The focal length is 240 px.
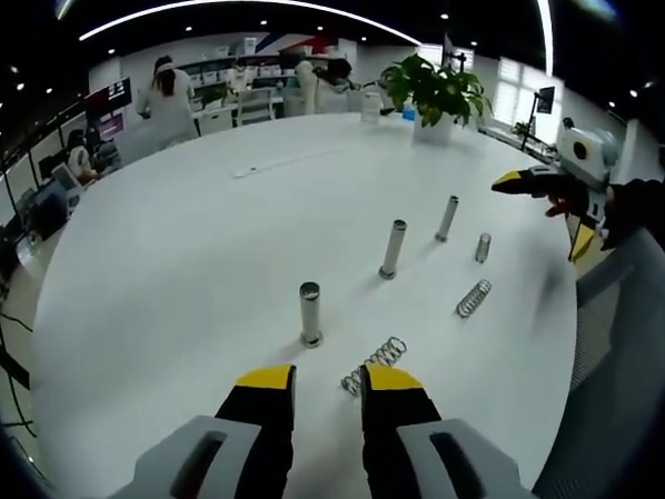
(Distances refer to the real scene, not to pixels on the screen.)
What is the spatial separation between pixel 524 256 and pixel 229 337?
374 mm

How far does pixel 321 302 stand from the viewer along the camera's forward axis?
0.643 ft

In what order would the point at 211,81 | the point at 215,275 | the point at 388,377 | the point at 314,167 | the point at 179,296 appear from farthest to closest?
the point at 211,81
the point at 314,167
the point at 215,275
the point at 179,296
the point at 388,377

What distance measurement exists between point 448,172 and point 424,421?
0.54m

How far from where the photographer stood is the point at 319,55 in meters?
4.61

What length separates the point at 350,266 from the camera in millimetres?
232

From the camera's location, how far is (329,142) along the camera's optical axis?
60.4cm

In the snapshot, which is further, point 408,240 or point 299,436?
point 408,240

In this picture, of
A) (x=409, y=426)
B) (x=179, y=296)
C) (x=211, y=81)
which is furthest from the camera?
(x=211, y=81)

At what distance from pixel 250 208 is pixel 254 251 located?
0.322 feet

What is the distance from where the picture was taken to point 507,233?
29.7 cm

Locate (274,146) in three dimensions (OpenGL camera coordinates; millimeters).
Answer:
(-156, 279, -578)

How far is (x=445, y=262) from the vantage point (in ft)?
0.79

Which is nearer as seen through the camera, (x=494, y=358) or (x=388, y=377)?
(x=388, y=377)

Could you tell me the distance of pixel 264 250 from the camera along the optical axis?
9.68 inches

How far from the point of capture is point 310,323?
146 millimetres

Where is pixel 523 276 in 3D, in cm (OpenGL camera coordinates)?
(24.2, -3.1, -22.5)

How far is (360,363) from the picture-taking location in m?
0.15

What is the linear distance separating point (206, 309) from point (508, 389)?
26.7 centimetres

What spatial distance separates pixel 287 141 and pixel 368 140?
240 mm

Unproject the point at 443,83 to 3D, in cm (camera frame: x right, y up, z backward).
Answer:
(35.7, 54.2, -56.3)

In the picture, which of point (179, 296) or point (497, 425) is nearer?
point (497, 425)

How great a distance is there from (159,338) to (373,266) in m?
0.21
